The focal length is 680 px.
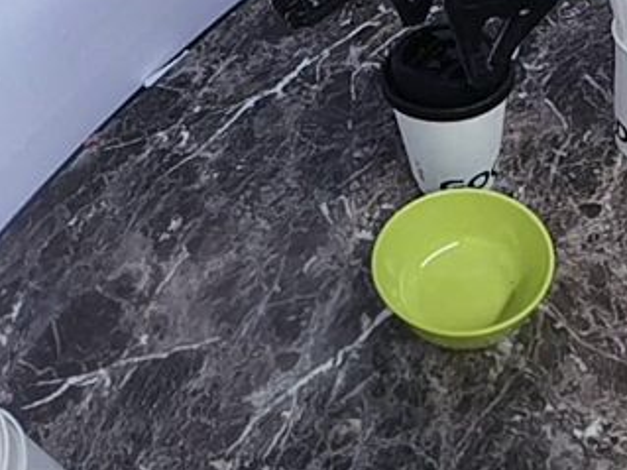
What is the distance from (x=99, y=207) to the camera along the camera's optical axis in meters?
0.596

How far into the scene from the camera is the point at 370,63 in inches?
24.95

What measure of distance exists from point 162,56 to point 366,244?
37.6cm

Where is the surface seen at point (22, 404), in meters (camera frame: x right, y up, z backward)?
(-0.230, -0.123, -0.483)

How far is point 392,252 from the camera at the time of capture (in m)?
0.439

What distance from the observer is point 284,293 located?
488 millimetres

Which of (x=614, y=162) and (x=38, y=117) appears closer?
(x=614, y=162)

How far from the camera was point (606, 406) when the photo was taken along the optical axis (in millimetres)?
378

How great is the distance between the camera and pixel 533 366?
1.335 ft

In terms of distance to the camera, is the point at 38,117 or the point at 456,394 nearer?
the point at 456,394

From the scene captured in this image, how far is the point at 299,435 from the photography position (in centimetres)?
41.6

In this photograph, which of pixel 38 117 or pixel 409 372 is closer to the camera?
pixel 409 372

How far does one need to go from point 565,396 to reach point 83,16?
55.7 centimetres

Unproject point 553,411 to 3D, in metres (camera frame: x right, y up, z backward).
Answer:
(0.147, -0.107, -0.385)

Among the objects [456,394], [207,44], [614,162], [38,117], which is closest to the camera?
[456,394]

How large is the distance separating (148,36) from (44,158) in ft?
0.561

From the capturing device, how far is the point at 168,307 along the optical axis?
505mm

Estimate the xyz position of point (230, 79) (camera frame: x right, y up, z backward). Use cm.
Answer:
(-8.4, 15.6, -66.7)

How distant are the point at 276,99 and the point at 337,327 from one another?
0.261 m

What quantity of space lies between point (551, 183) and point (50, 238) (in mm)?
432

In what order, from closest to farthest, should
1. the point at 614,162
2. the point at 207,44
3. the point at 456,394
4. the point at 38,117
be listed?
1. the point at 456,394
2. the point at 614,162
3. the point at 38,117
4. the point at 207,44

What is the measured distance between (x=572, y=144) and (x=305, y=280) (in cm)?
24.1

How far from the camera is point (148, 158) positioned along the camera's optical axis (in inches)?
24.38
